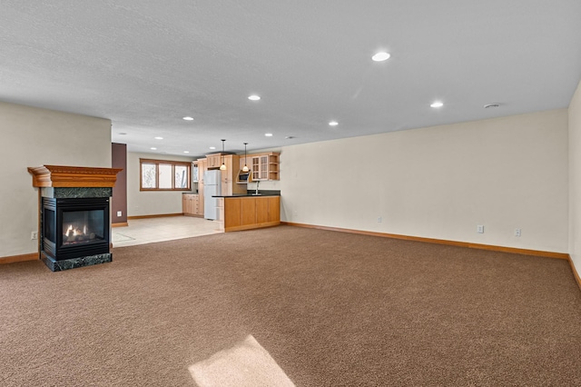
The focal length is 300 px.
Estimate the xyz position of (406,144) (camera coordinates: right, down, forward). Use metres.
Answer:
(2.53, -1.06, 6.62)

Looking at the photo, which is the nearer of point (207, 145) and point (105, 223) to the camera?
point (105, 223)

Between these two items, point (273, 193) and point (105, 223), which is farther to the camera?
point (273, 193)

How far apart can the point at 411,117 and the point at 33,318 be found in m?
5.74

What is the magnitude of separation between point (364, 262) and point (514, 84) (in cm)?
300

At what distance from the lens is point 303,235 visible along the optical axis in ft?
23.4

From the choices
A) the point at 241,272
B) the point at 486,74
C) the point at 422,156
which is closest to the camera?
the point at 486,74

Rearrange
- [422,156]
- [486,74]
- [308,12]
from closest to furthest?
[308,12], [486,74], [422,156]

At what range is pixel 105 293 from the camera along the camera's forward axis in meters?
3.23

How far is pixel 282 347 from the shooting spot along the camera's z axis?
215cm

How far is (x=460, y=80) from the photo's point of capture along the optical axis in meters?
3.54

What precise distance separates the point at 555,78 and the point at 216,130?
5.57 metres

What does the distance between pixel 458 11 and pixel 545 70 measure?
1.88 meters

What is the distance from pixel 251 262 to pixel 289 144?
16.2 ft

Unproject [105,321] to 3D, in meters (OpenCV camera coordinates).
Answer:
(-1.56, 1.08, 2.56)

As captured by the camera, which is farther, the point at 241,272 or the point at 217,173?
the point at 217,173

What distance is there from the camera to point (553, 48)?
2.71m

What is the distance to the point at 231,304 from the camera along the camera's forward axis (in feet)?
9.64

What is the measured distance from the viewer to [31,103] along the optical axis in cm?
445

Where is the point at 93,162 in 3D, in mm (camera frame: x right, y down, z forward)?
(-3473, -551, 5328)

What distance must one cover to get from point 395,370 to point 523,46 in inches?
114

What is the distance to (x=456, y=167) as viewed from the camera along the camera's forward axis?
5898 millimetres

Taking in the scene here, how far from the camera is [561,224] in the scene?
484 centimetres
